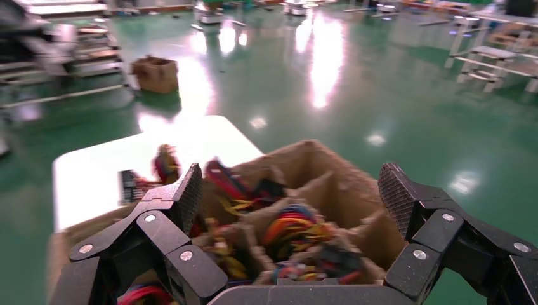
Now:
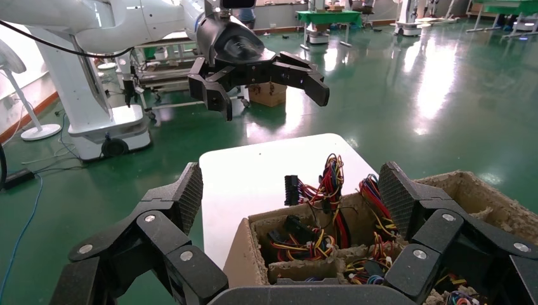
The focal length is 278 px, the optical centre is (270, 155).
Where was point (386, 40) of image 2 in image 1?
[278, 20]
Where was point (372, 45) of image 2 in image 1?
[266, 24]
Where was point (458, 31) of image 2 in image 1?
[338, 11]
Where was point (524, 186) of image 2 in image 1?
[393, 144]
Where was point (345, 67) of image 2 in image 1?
[242, 47]
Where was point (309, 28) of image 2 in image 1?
[200, 7]
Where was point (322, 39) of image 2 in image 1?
[215, 18]
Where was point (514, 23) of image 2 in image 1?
[378, 5]
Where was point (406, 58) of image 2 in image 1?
[297, 36]
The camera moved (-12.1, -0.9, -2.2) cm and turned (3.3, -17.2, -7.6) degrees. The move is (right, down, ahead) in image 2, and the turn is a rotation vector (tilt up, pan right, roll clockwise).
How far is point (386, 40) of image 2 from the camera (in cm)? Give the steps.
Match in image 1: (278, 20)
Lens distortion: small
Corrected for the turn = (278, 20) rotated by (-3.3, 17.2, 7.6) degrees = (381, 39)
Shift in x = 381 - 386 = -5 px, too small to triangulate
Depth ≈ 561.7 cm
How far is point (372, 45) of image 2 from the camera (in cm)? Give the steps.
Match in image 1: (266, 24)
Lens distortion: small
Corrected for the turn = (266, 24) rotated by (-3.3, 17.2, 7.6) degrees = (368, 43)
Shift in x = 368 - 372 = -4 px, too small to triangulate
Depth ≈ 534.0 cm
